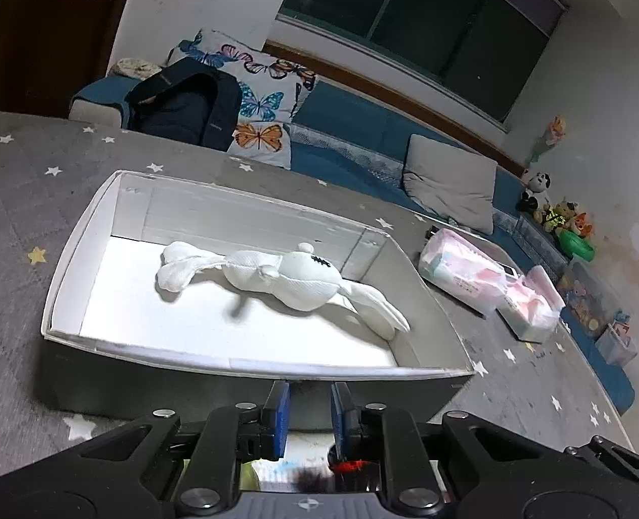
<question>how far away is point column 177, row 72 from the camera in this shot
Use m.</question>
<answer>Approximately 1.035 metres.</answer>
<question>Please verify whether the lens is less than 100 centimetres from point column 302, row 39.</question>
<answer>no</answer>
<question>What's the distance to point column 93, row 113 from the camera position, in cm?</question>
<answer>Close to 99.8 centimetres.</answer>
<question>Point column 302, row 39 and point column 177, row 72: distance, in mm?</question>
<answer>Roughly 1367 millimetres.</answer>
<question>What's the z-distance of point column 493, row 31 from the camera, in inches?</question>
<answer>Approximately 93.3 inches.</answer>
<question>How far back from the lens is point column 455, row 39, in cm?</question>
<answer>Approximately 241.6 centimetres.</answer>
